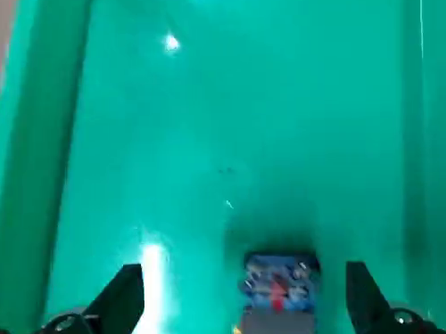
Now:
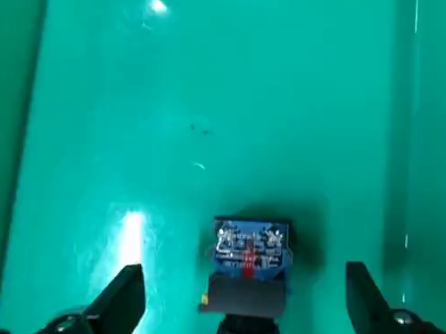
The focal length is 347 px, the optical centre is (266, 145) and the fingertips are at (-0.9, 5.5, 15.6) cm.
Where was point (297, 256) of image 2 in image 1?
[322, 287]
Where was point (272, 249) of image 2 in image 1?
[298, 281]
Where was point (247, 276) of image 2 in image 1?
[276, 308]
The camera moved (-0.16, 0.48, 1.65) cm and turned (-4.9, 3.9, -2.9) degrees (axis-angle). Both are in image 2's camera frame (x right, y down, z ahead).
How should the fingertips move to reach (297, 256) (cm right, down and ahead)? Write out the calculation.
Same point in image 1: (322, 287)
Lens distortion: small
Without the rotation = (322, 287) rotated by (4.9, -3.9, 2.9) degrees = (290, 254)
Disparity in x = 290 - 297 = -7 px, too small to triangulate
Depth ≈ 17.0 cm
Right of the camera = (x - centre x) * depth / focal length = (297 - 266) * 17.0 / 347 = 1.5 cm
Down from the camera = (y - centre y) * depth / focal length = (256 - 145) * 17.0 / 347 = 5.4 cm
Offset = (right, down, depth) - fingertips = (1.5, 5.4, 17.0) - (-0.9, 5.5, 15.6) = (2.4, -0.1, 1.4) cm
Between the fingers? maybe
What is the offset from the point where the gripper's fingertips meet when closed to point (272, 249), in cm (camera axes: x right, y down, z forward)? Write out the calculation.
Same point in image 1: (298, 281)
Lens distortion: small
Without the rotation = (298, 281) rotated by (4.9, -3.9, 2.9) degrees = (268, 248)
Disparity in x = 268 - 272 = -4 px, too small to triangulate
Depth ≈ 14.7 cm
Right of the camera = (x - centre x) * depth / focal length = (272 - 266) * 14.7 / 347 = 0.3 cm
Down from the camera = (y - centre y) * depth / focal length = (249 - 145) * 14.7 / 347 = 4.4 cm
Offset = (right, down, depth) - fingertips = (0.3, 4.4, 14.7) - (-0.9, 5.5, 15.6) = (1.2, -1.1, -0.9) cm
Between the fingers? maybe
